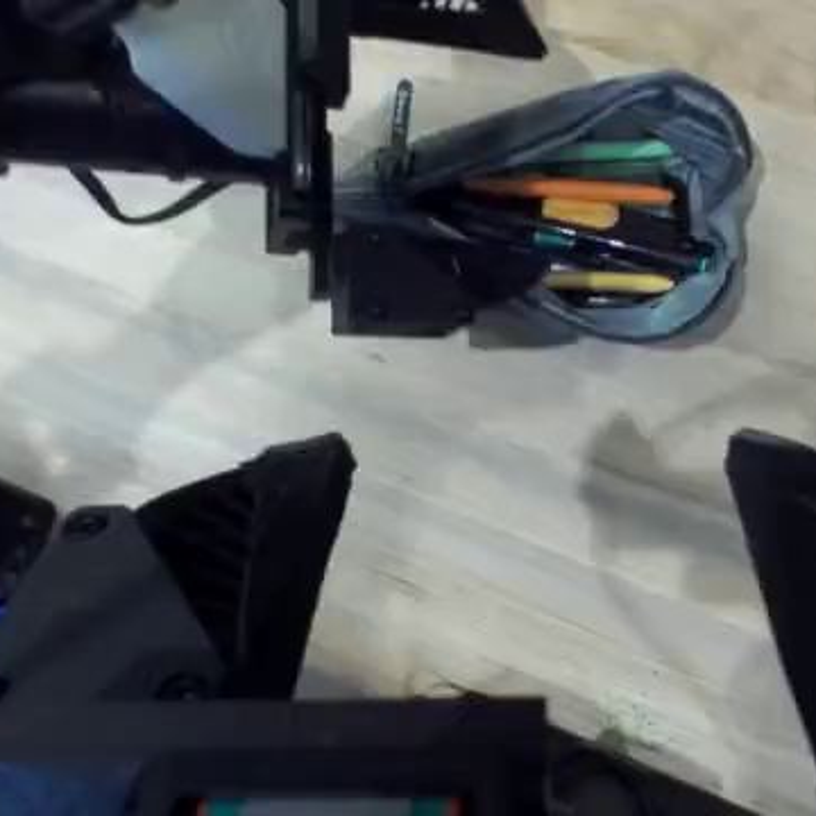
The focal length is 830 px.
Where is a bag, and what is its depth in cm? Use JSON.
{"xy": [667, 105], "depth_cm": 39.7}
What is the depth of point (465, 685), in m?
0.503
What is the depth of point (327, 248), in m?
0.341
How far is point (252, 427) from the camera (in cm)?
52.5
